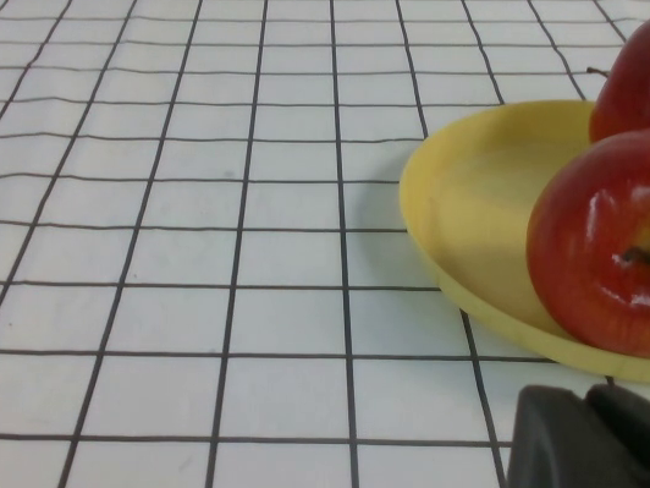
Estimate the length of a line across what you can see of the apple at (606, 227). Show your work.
True size ≈ 7.4 cm
Edge pixels: (606, 138), (606, 349)
Size in pixels = 349 - 138 = 211 px
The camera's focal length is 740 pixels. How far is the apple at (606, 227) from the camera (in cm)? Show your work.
Depth = focal length * true size / size in pixels = 740 * 7.4 / 211 = 26.0 cm
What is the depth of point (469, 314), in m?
0.30
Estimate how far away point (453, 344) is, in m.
0.29
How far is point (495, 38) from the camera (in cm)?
49.7
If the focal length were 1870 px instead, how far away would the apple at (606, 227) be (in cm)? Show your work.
Depth = focal length * true size / size in pixels = 1870 * 7.4 / 211 = 65.6 cm
